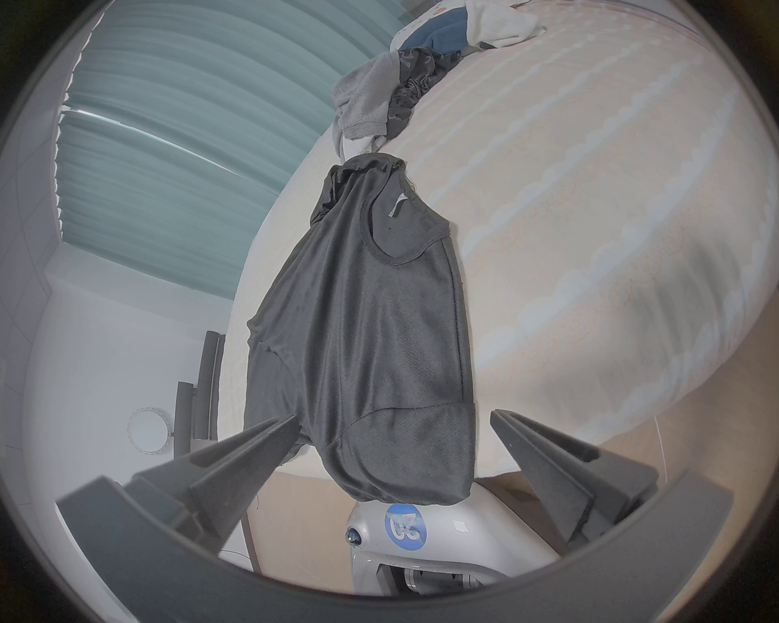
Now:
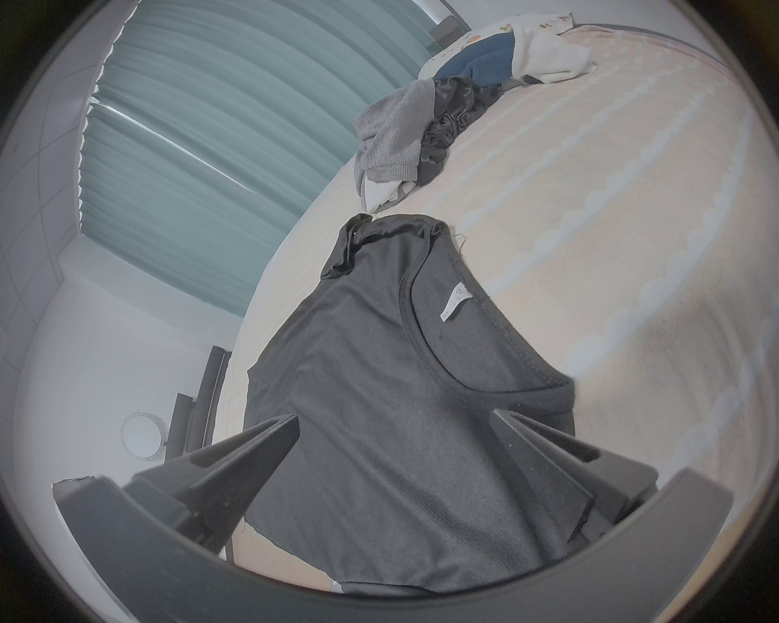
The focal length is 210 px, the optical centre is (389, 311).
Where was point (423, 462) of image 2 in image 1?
[396, 318]
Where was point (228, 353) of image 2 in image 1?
[222, 336]
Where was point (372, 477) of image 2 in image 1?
[359, 350]
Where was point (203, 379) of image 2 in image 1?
[201, 365]
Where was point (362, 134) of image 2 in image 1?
[338, 101]
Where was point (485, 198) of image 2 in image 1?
[437, 138]
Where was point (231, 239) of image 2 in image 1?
[215, 222]
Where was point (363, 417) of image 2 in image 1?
[350, 308]
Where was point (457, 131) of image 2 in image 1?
[420, 93]
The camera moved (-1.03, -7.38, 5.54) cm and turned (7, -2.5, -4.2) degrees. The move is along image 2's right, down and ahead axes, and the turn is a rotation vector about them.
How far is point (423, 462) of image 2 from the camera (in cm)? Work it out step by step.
In image 1: (396, 318)
Lens distortion: too large to triangulate
Depth by eye ≈ 12.3 cm
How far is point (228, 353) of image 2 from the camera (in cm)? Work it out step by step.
In image 1: (222, 336)
Lens distortion: too large to triangulate
Depth by eye ≈ 201.3 cm
